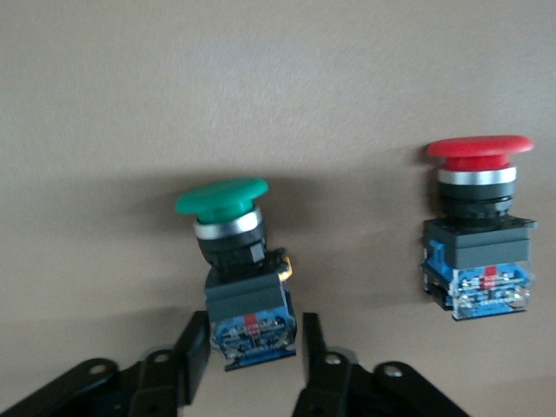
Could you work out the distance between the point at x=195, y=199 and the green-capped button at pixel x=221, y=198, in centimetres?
~1.1 cm
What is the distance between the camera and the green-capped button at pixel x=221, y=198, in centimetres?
~13.5 cm
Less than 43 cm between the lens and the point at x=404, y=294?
Yes
